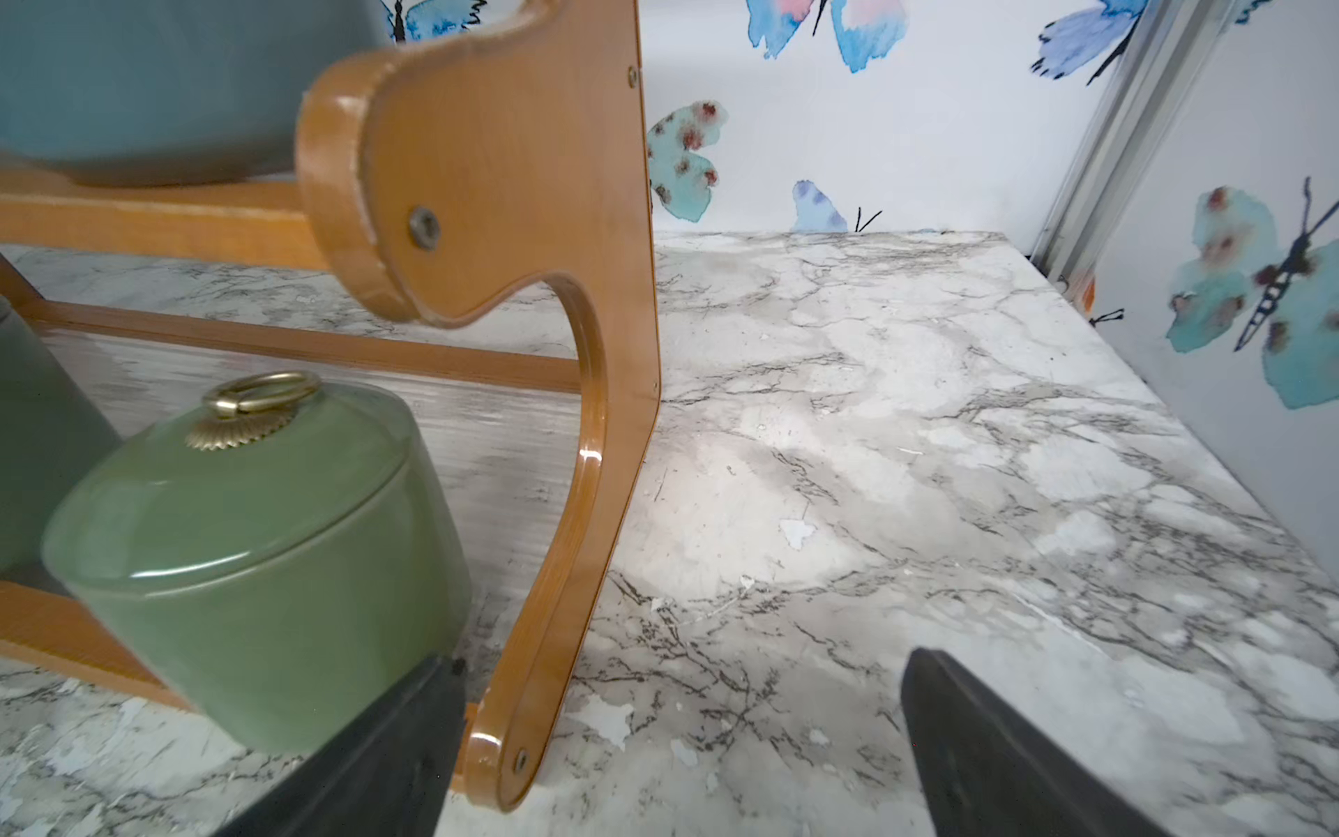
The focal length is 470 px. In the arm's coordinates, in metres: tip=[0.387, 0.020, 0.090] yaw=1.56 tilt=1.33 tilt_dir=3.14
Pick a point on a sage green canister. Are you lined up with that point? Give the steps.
Sage green canister: at (253, 542)
Where the gripper would land if lowered vertically: (693, 803)
Gap right in the image ≈ -0.094 m
Gap up in the image ≈ 0.019 m
Image right, in the arm's axes = (cos(yaw), sin(yaw)) = (cos(1.56), sin(1.56)) = (0.011, 1.000)
Image up, in the arm's axes = (-sin(yaw), cos(yaw)) = (-1.000, 0.011)
Move = gap right · image right + gap up · image up = -0.094 · (0.011, 1.000) + 0.019 · (-1.000, 0.011) = (-0.020, -0.094) m
Target = tip + move = (0.387, 0.020) + (-0.020, -0.094) = (0.367, -0.074) m
Distance to move = √((-0.020)² + (-0.094)²) = 0.096 m
Lined up (within 0.02 m)? 0.096 ≥ 0.02, so no
